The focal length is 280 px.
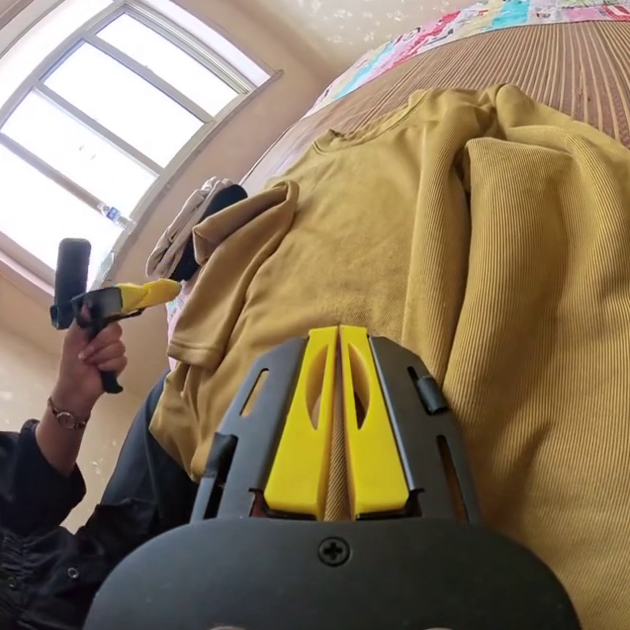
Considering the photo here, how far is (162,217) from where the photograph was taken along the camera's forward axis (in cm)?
135.5

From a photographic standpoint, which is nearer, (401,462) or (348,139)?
(401,462)

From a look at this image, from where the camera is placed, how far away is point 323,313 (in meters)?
0.189

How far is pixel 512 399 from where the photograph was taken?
0.083 metres

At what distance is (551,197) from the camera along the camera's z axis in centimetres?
10.0

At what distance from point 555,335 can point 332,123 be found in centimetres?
69.6

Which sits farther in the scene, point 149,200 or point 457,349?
point 149,200

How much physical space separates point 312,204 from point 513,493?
0.312 meters

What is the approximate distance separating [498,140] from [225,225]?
0.302 meters

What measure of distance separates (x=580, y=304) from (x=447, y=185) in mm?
100

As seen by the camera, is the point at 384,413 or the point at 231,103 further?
the point at 231,103

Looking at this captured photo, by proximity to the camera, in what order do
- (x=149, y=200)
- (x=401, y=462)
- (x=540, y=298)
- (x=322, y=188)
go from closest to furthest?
(x=401, y=462) < (x=540, y=298) < (x=322, y=188) < (x=149, y=200)

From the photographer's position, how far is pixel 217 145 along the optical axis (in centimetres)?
138.7

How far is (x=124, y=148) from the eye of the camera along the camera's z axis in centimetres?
127.0

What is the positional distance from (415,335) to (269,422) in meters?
0.082

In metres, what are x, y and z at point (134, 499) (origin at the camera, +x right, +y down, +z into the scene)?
(-0.273, 0.260, 0.301)

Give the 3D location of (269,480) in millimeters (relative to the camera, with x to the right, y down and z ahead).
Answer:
(-12, 41, 62)

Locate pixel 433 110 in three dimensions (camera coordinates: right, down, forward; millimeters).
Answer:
(117, -215, 228)

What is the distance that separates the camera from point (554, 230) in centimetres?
9.6

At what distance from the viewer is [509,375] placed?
0.087 metres

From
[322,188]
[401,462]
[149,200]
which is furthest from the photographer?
[149,200]

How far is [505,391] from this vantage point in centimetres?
8.5

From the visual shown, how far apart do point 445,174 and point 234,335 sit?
0.219 m
